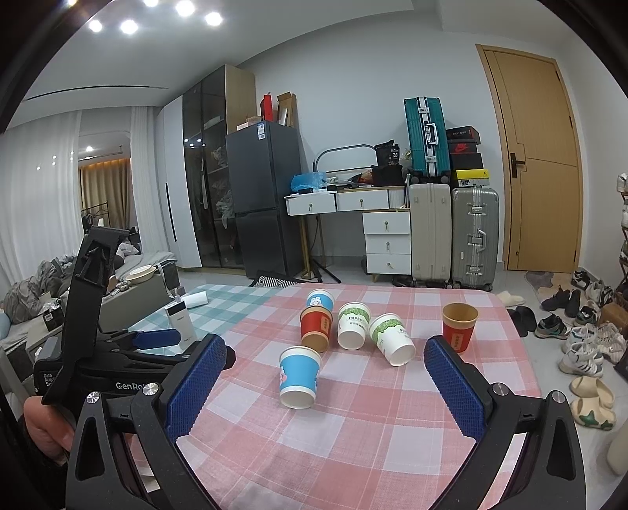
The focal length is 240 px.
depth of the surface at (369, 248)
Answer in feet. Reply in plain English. The z-distance from the camera to the surface at (369, 248) is 6 ft.
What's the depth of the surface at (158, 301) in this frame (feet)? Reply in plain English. The scene depth at the surface at (158, 301) is 3 ft.
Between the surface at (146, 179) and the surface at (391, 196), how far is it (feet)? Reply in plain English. Taking depth into account, the surface at (391, 196) and the surface at (146, 179) are 10 ft apart.
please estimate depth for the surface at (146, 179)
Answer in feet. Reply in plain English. The camera sees the surface at (146, 179) at a depth of 8 ft.
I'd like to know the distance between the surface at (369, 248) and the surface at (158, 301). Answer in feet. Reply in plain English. As the crow flies, the surface at (369, 248) to the surface at (158, 301) is 5 ft.
